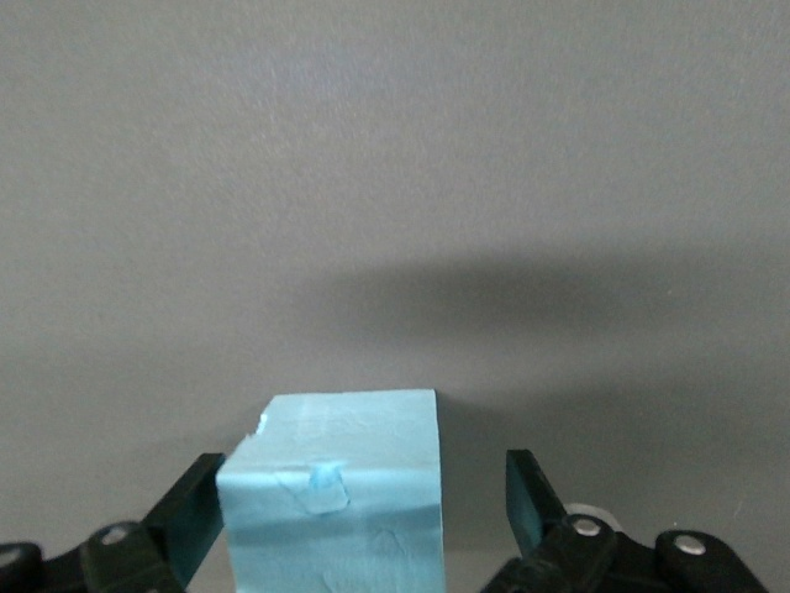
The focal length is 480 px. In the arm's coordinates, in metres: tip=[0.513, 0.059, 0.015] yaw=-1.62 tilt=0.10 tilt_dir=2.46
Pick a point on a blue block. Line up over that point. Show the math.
Blue block: pixel (332, 494)
Spot straight below the gripper: (368, 482)
Offset right in the image ≈ -0.005 m
Offset up in the image ≈ 0.019 m (measured parallel to the ground, though from here the point appears below the landing spot)
Image right, in the arm's axes = (cos(yaw), sin(yaw)) = (cos(-1.62), sin(-1.62)) = (-0.049, -0.999)
Image up, in the arm's axes = (-sin(yaw), cos(yaw)) = (0.999, -0.049)
Move = offset right × image right + offset up × image up = -0.005 × (-0.049, -0.999) + 0.019 × (0.999, -0.049) = (0.019, 0.004) m
Goal = tip + move = (0.513, 0.059) + (0.019, 0.004) = (0.532, 0.063) m
Length of the move = √(0.019² + 0.004²) = 0.019 m
Already lined up (within 0.02 m)? 0.019 < 0.02, so yes
